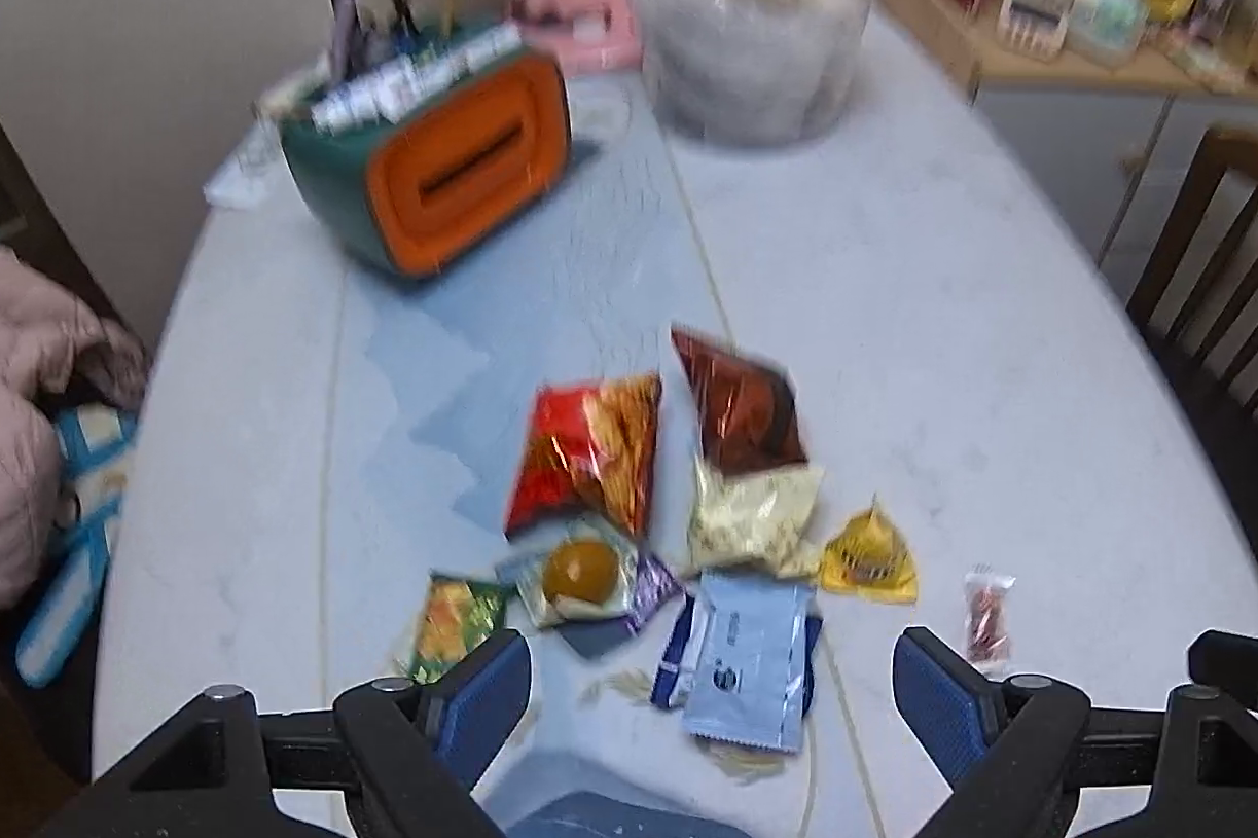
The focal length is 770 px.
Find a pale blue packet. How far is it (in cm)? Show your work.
Location: (752, 662)
Edges: (740, 744), (761, 577)
Span in the image = √((761 − 740)² + (744 − 577)²) = 168 px
Real span ≈ 8.7 cm
Distance from the camera = focal length × real span ÷ span in the image = 770 × 8.7 ÷ 168 = 39.9 cm
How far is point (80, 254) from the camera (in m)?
0.920
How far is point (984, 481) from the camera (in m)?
0.474
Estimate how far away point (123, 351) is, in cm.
89.4
